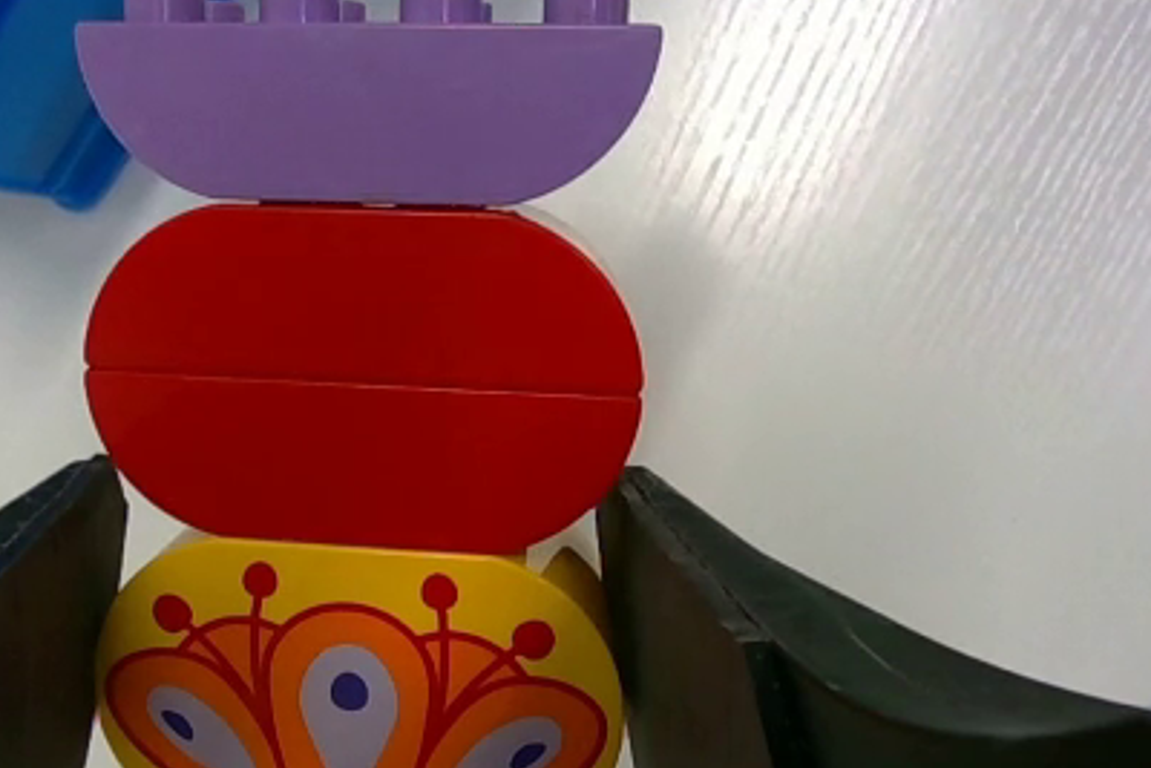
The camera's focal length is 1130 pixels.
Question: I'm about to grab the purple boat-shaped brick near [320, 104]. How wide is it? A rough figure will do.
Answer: 18 millimetres

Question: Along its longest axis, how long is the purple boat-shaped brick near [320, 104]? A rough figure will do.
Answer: 58 millimetres

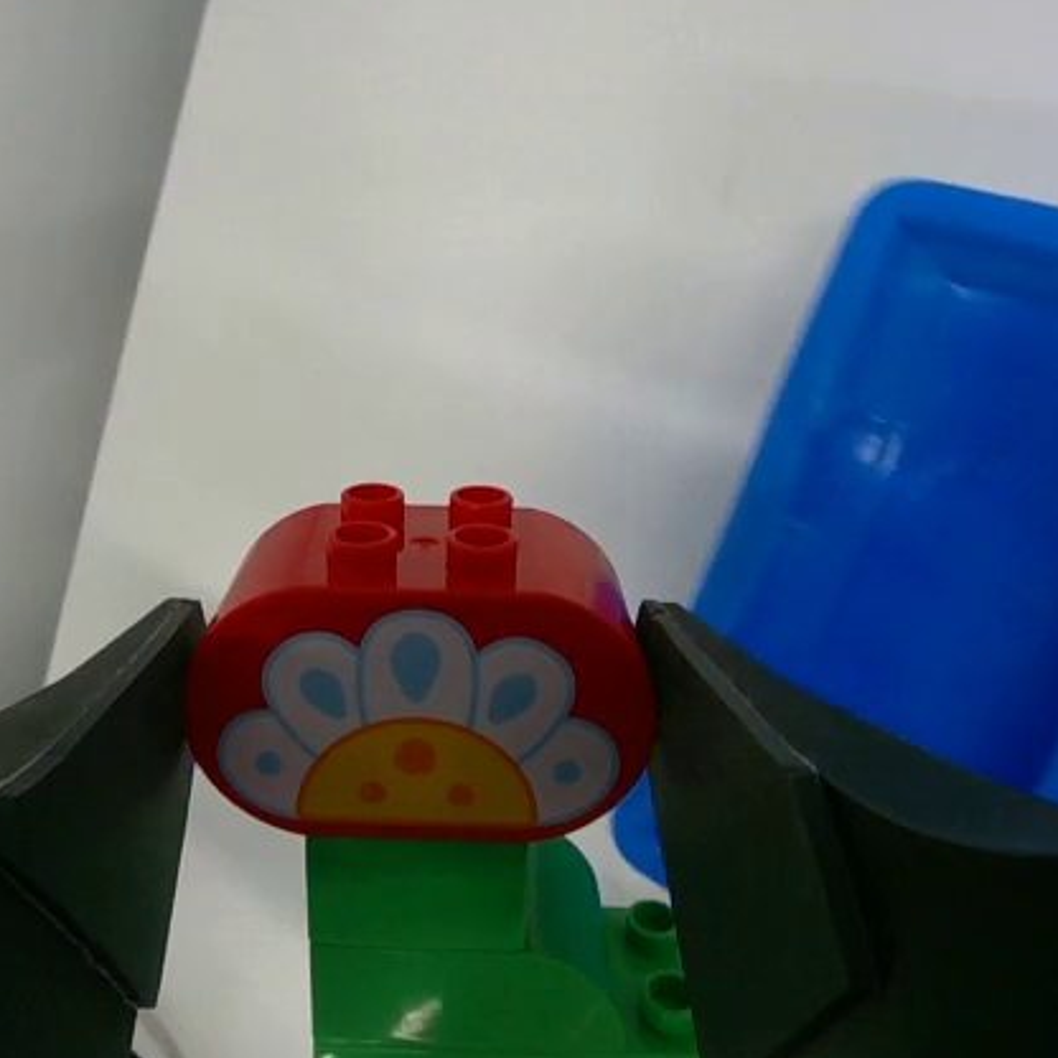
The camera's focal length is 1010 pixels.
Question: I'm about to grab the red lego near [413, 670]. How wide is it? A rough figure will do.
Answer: 57 millimetres

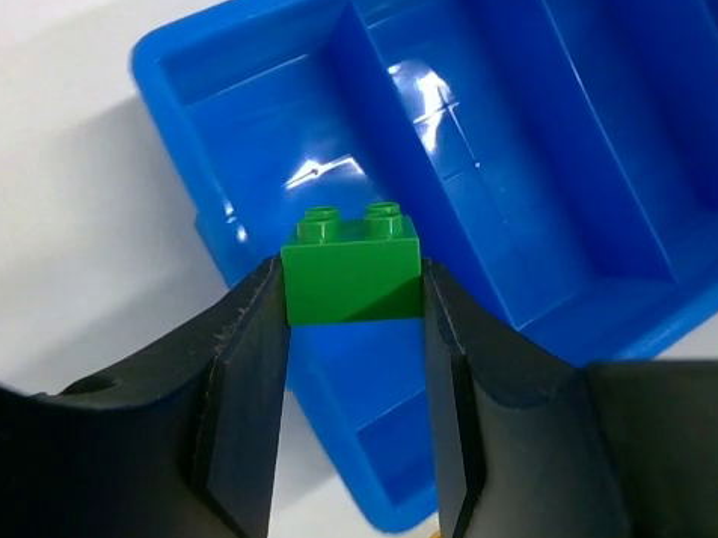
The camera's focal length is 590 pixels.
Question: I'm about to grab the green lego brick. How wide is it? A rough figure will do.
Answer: 32 millimetres

